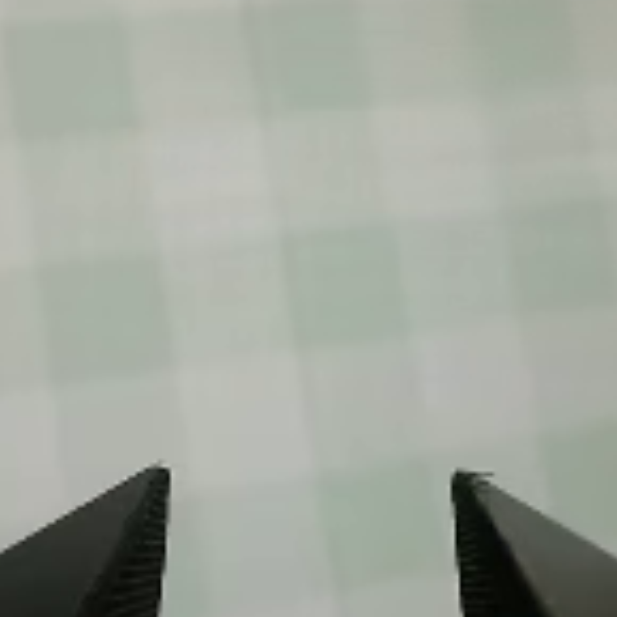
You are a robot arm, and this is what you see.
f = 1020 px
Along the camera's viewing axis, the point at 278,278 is 13.4in out.
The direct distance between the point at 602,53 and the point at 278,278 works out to 5.8in.
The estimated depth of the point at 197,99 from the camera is 13.6in.
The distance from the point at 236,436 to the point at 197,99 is 4.4in.
